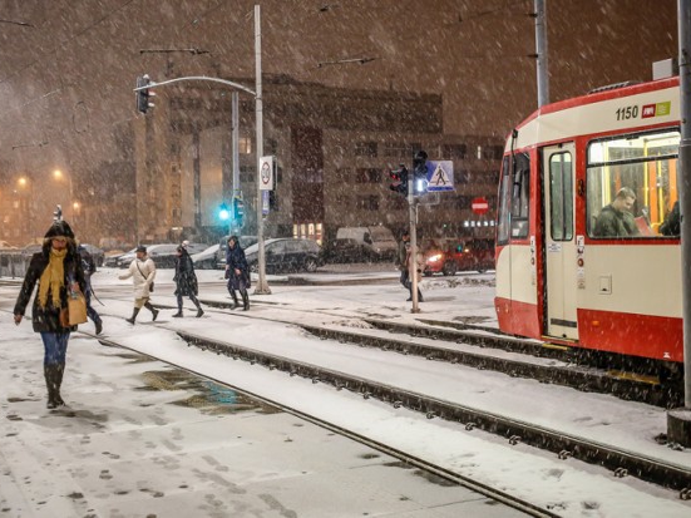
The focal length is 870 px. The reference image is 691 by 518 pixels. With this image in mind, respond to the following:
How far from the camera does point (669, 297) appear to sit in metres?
8.66

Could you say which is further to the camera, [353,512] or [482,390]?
[482,390]

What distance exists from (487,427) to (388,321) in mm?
8855

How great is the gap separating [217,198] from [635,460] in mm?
69304

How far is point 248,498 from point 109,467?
143cm

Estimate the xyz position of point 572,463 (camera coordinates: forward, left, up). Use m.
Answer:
(6.57, -1.73, -1.56)

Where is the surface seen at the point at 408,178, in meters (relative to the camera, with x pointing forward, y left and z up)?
(18.38, -1.33, 1.71)

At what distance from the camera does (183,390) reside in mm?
9921

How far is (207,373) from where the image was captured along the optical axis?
37.1 ft

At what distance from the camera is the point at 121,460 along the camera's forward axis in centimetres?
678

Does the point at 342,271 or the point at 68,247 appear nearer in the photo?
the point at 68,247

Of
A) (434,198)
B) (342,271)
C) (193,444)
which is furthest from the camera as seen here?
(342,271)

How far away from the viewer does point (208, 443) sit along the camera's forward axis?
24.0 ft

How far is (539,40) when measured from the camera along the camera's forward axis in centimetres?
1701

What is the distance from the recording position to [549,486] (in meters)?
5.96

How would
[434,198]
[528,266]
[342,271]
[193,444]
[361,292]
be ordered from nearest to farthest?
[193,444], [528,266], [434,198], [361,292], [342,271]

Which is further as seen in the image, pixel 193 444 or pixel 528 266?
pixel 528 266

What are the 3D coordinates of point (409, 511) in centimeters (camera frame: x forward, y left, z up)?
(544, -40, -159)

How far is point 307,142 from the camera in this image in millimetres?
77205

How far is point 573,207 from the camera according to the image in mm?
10129

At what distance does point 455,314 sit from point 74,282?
10.4m

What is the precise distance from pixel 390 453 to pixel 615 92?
196 inches

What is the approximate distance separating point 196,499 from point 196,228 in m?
72.1
